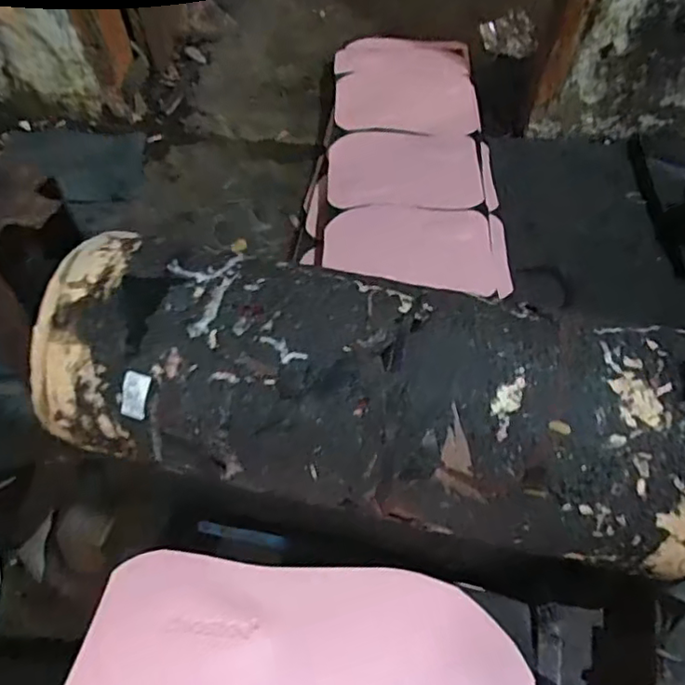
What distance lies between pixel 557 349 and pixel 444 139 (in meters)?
0.819

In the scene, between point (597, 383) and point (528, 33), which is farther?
point (528, 33)

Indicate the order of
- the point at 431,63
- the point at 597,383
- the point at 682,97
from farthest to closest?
1. the point at 431,63
2. the point at 682,97
3. the point at 597,383

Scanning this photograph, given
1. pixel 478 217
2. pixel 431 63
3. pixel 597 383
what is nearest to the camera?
pixel 597 383

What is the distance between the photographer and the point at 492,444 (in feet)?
0.905

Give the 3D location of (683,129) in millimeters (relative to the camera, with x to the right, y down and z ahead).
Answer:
(614, -383, 1086)

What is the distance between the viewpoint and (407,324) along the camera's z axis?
0.968ft

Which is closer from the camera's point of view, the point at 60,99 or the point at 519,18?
the point at 60,99

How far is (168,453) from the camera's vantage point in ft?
1.031

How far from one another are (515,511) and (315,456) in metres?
0.098

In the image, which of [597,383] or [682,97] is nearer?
[597,383]

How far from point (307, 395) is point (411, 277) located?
0.609 metres

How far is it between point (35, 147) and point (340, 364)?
3.461ft

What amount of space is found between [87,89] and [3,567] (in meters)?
0.799

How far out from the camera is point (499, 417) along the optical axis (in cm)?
27.6

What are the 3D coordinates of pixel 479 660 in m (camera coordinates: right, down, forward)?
(0.082, 0.189, 0.359)

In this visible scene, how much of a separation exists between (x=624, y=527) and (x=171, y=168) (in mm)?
999

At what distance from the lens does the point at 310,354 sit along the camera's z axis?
0.289 metres

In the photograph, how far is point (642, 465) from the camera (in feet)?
0.878

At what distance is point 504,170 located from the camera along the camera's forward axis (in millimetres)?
1096

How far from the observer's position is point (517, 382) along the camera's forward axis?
280mm

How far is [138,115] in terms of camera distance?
1.127 m

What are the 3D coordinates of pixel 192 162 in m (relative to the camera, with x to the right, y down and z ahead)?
(-0.273, -0.327, 1.096)
